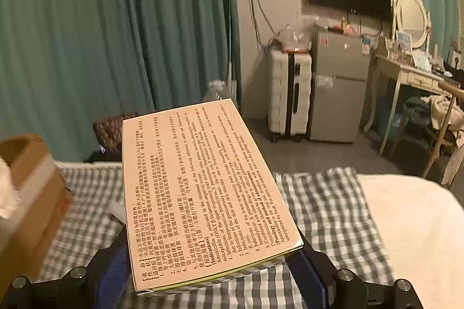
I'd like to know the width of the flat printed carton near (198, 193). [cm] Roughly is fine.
Somewhere near 7 cm.
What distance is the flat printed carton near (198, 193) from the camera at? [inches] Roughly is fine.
Close to 4 in.
